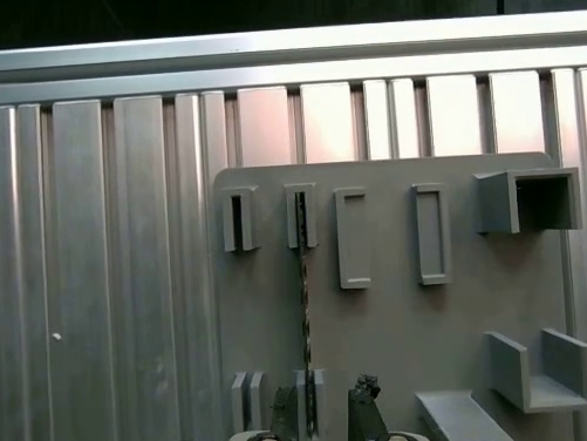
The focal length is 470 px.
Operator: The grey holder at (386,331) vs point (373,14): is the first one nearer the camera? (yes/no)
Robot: yes
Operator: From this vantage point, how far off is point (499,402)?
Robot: around 0.280 m
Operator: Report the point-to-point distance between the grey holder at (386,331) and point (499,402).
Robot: around 0.080 m
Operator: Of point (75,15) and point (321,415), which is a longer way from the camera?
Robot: point (75,15)
